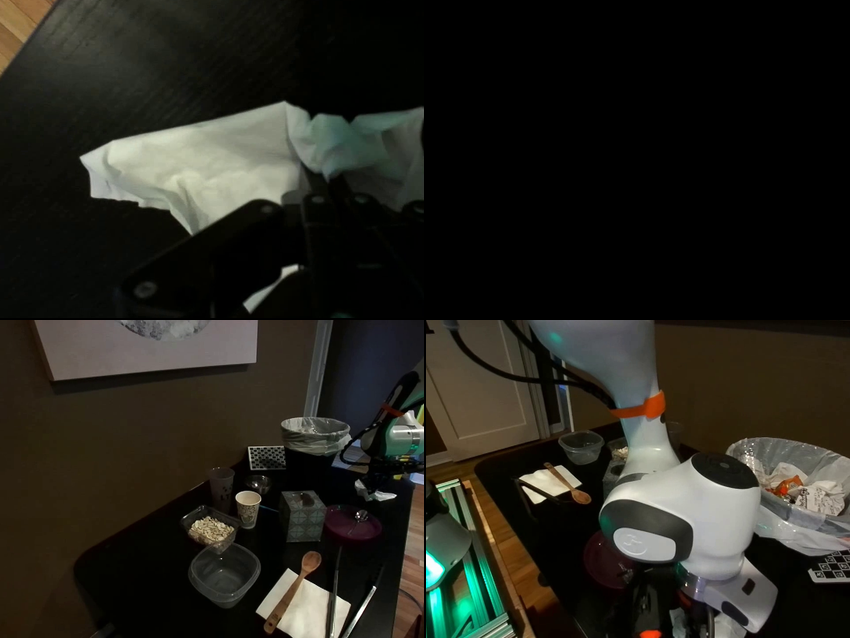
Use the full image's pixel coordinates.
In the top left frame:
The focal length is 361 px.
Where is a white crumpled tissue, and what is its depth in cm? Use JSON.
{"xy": [224, 156], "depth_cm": 17.6}
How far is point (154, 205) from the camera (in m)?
0.189
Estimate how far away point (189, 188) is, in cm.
18.3
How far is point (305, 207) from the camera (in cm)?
12.1
